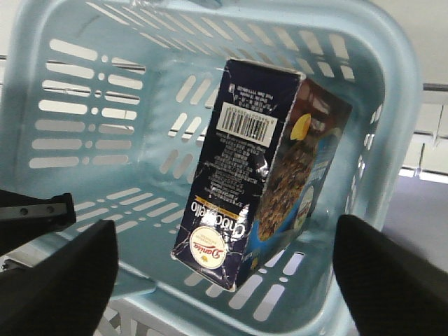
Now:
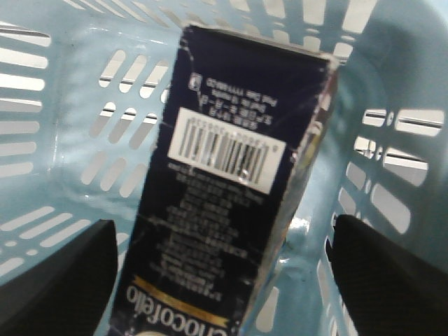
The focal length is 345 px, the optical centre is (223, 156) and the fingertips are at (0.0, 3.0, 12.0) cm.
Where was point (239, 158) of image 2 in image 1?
[253, 128]
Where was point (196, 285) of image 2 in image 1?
[228, 198]
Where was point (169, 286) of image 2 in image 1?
[214, 199]
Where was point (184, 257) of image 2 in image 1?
[222, 183]
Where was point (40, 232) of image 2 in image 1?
[132, 202]
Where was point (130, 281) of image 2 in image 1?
[193, 199]
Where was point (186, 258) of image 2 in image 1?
[224, 183]
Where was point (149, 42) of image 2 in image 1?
[213, 69]
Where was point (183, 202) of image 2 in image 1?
[223, 153]
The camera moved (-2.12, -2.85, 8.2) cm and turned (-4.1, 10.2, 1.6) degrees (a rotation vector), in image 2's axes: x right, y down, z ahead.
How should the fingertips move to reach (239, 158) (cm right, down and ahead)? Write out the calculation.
In image 1: (253, 128)
Lens distortion: small
With the camera's turn undone = (253, 128) rotated by (4.1, -10.2, -1.6) degrees = (190, 103)
Shift in y = 103 - 158 = -55 px
Pixels from centre = 103 - 156 = -53 px
Depth = (focal length * move down - pixels from centre * move ahead) / shift = (345 * (-2.85) - (-53) * 8.2) / (-55) = (-983.25 - (-434.6)) / (-55) = -548.65 / (-55) = 10.0 cm
Right of the camera = (x - centre x) * depth / focal length = (239 - 223) * 10.0 / 345 = 0.5 cm
Down from the camera = (y - centre y) * depth / focal length = (158 - 156) * 10.0 / 345 = 0.1 cm
Offset = (right, down, depth) - fingertips = (0.5, 0.1, 10.0) - (0.0, 3.0, 12.0) = (0.5, -2.9, -2.0) cm
Would closing now pinch that exact spot? no
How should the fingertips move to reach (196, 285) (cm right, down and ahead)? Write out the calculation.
In image 1: (228, 198)
Lens distortion: small
With the camera's turn undone = (228, 198) rotated by (4.1, -10.2, -1.6) degrees = (167, 174)
Shift in y = 174 - 285 = -111 px
Pixels from centre = 174 - 156 = 18 px
Depth = (focal length * move down - pixels from centre * move ahead) / shift = (345 * (-2.85) - 18 * 8.2) / (-111) = (-983.25 - 147.6) / (-111) = -1130.85 / (-111) = 10.2 cm
Right of the camera = (x - centre x) * depth / focal length = (196 - 223) * 10.2 / 345 = -0.8 cm
Down from the camera = (y - centre y) * depth / focal length = (285 - 156) * 10.2 / 345 = 3.8 cm
Offset = (right, down, depth) - fingertips = (-0.8, 3.8, 10.2) - (0.0, 3.0, 12.0) = (-0.8, 0.8, -1.8) cm
Would closing now pinch that exact spot? yes
